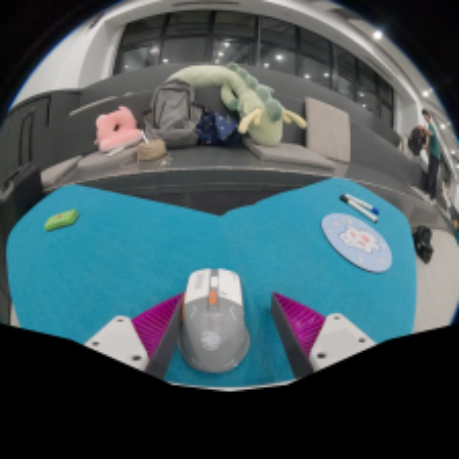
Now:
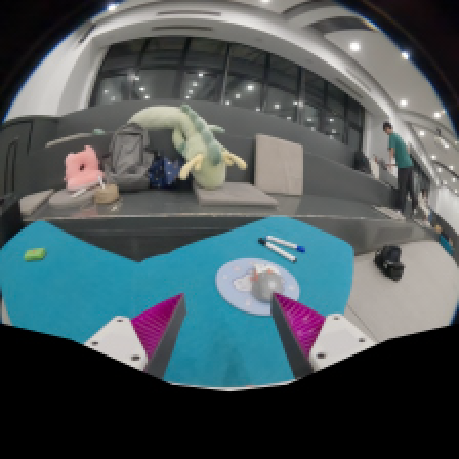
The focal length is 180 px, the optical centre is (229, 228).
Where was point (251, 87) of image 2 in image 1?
[285, 55]
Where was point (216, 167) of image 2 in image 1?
[274, 123]
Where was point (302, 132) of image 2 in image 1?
[343, 101]
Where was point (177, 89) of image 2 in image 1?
[209, 54]
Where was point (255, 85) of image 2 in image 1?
[288, 53]
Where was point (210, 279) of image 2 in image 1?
[316, 232]
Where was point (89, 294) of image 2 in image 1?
[159, 260]
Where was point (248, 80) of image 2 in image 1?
[281, 49]
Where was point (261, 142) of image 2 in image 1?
[311, 105]
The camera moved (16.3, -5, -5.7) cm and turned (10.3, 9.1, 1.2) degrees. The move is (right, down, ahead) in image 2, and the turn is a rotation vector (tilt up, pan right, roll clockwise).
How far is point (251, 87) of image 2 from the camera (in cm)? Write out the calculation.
Match in image 1: (285, 55)
Lens distortion: too large to triangulate
Depth by eye ≈ 223.6 cm
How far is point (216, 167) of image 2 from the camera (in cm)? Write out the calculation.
Match in image 1: (274, 123)
Lens distortion: too large to triangulate
Depth by eye ≈ 96.7 cm
